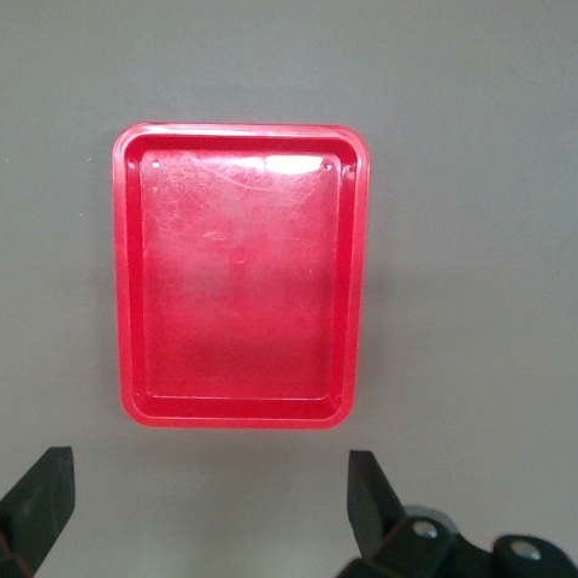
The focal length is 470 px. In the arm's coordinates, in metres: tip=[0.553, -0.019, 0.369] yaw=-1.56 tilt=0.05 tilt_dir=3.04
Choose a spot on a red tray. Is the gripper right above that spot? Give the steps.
Red tray: at (241, 275)
Going straight down, the gripper lands at: (235, 289)
Gap right in the picture: about 0.007 m
Gap up in the picture: about 0.016 m
Picture right, in the arm's axes = (cos(yaw), sin(yaw)) = (cos(-1.56), sin(-1.56)) = (0.011, -1.000)
Picture up, in the arm's axes = (-sin(yaw), cos(yaw)) = (1.000, 0.011)
Move = gap right * picture right + gap up * picture up = 0.007 * (0.011, -1.000) + 0.016 * (1.000, 0.011) = (0.016, -0.007) m
New position = tip + move = (0.553, -0.019) + (0.016, -0.007) = (0.569, -0.026) m
Distance to move = sqrt(0.016^2 + (-0.007)^2) = 0.017 m
Lined up (within 0.02 m)? 0.017 < 0.02, so yes
